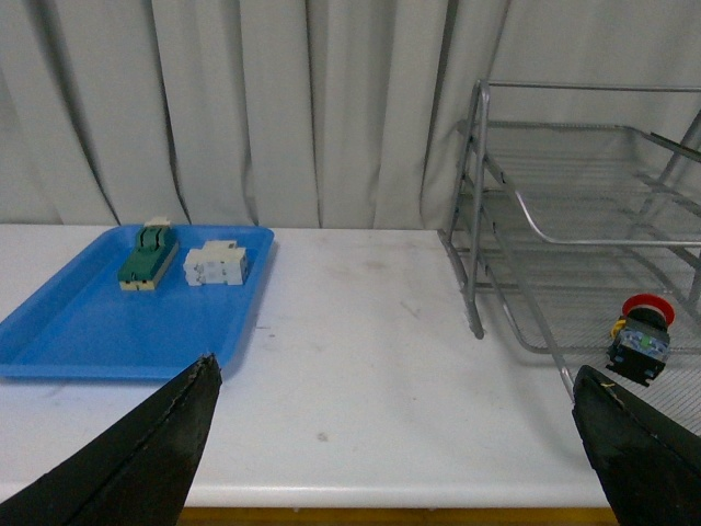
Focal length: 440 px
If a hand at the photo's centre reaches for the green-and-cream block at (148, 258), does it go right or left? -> Left.
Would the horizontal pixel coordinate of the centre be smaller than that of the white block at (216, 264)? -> No.
